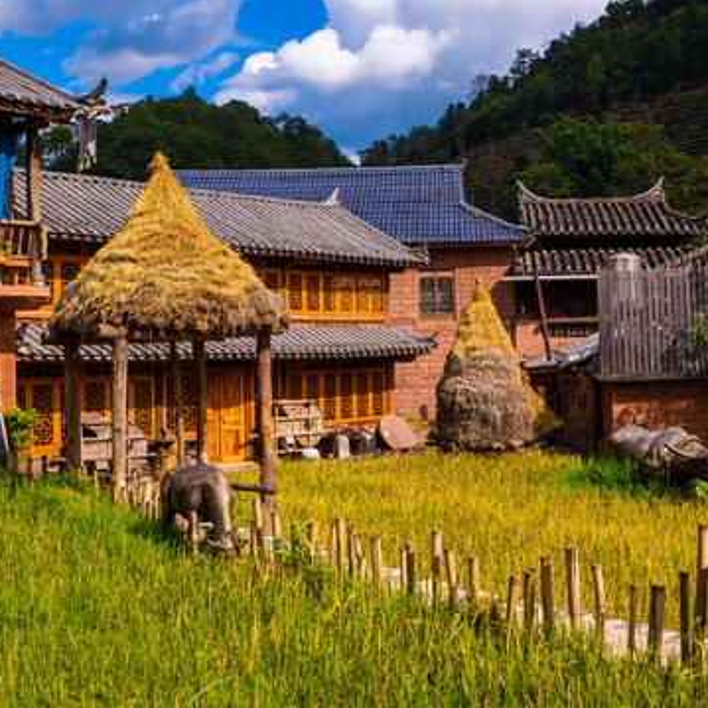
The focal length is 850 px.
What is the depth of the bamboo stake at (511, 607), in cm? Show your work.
Opposite edges: (514, 574), (510, 632)
True span ≈ 32.4 cm
Span in pixels = √((514 − 510)² + (632 − 574)²) = 58 px
Depth = focal length × true span ÷ span in pixels = 850 × 32.4 ÷ 58 = 474.8 cm
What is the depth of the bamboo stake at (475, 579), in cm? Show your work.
Opposite edges: (473, 556), (475, 602)
True span ≈ 27.4 cm
Span in pixels = √((475 − 473)² + (602 − 556)²) = 46 px
Depth = focal length × true span ÷ span in pixels = 850 × 27.4 ÷ 46 = 506.3 cm
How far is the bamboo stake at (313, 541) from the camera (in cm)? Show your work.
Opposite edges: (312, 521), (314, 560)
True span ≈ 28.3 cm
Span in pixels = √((314 − 312)² + (560 − 521)²) = 39 px
Depth = focal length × true span ÷ span in pixels = 850 × 28.3 ÷ 39 = 616.8 cm
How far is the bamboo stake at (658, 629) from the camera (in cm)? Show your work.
Opposite edges: (660, 584), (657, 665)
True span ≈ 40.5 cm
Span in pixels = √((660 − 657)² + (665 − 584)²) = 81 px
Depth = focal length × true span ÷ span in pixels = 850 × 40.5 ÷ 81 = 425.0 cm
